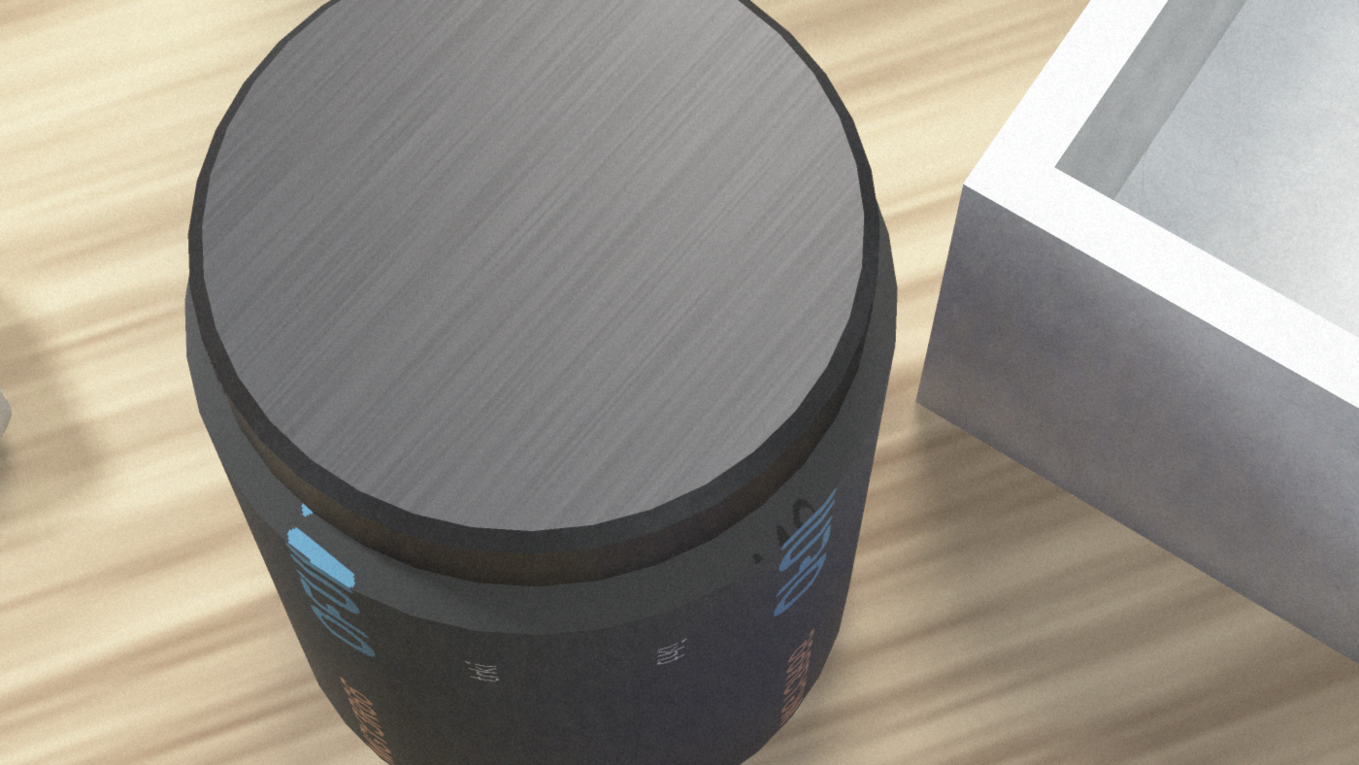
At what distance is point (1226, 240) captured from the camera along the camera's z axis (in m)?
0.424

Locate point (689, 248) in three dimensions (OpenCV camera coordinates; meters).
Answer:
(0.001, -0.016, 0.296)

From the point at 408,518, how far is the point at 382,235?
1.40 inches

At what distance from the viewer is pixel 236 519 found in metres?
0.406

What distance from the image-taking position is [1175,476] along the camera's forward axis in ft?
1.251

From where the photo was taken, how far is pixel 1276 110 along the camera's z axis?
0.434 m

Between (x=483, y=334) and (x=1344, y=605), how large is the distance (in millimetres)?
158

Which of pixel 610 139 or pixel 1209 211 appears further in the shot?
pixel 1209 211

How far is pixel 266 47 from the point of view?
1.450 feet

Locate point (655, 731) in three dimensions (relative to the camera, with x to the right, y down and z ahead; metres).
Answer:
(-0.003, 0.047, 0.344)

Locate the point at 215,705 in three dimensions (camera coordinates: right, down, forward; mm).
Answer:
(-72, 50, 394)

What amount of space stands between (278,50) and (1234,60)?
19.5 cm

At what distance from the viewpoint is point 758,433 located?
11.29 inches

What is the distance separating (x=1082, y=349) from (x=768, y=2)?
110 mm

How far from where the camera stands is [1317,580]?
15.02 inches

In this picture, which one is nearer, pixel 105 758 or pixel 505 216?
pixel 505 216

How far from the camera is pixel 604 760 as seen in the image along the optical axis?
0.351 metres

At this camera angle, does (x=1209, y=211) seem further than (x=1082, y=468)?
Yes

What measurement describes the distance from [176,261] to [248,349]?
140 mm

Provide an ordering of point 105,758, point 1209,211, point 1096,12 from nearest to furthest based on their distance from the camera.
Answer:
point 1096,12
point 105,758
point 1209,211

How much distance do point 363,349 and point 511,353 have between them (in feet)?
0.056

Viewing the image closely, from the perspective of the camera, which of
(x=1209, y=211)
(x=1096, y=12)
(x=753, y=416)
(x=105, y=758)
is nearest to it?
(x=753, y=416)

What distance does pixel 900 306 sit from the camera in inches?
16.61
